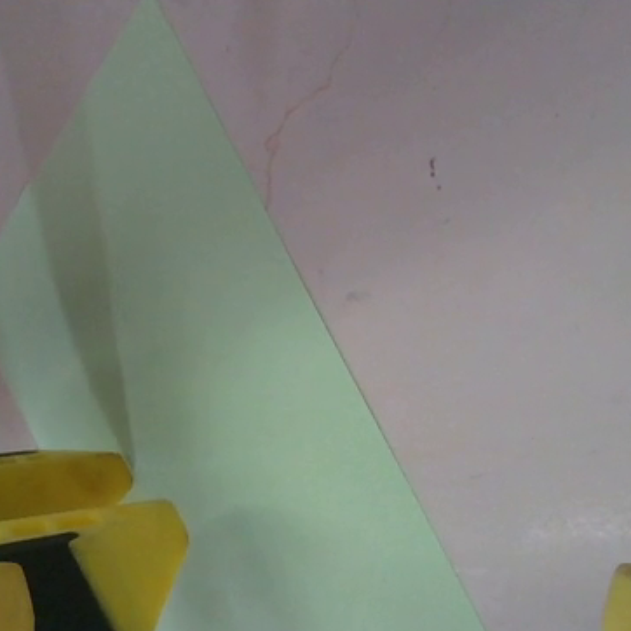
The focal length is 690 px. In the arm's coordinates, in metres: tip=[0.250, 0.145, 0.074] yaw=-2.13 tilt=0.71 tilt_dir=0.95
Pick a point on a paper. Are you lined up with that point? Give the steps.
Paper: pixel (243, 407)
Spot straight below the gripper: (522, 422)
Error right in the image ≈ -0.081 m
Error up in the image ≈ -0.026 m (measured in the arm's xy plane; from this camera angle, the point appears above the landing spot)
Image right, in the arm's axes = (cos(yaw), sin(yaw)) = (cos(-2.13), sin(-2.13)) = (-0.531, -0.848)
Image up, in the arm's axes = (-sin(yaw), cos(yaw)) = (0.848, -0.531)
Move = error right * image right + error up * image up = -0.081 * (-0.531, -0.848) + (-0.026) * (0.848, -0.531) = (0.021, 0.082) m
Goal = tip + move = (0.250, 0.145) + (0.021, 0.082) = (0.271, 0.227) m
Length of the move = sqrt(0.021^2 + 0.082^2) = 0.085 m
Lined up (within 0.02 m)? 0.085 >= 0.02, so no
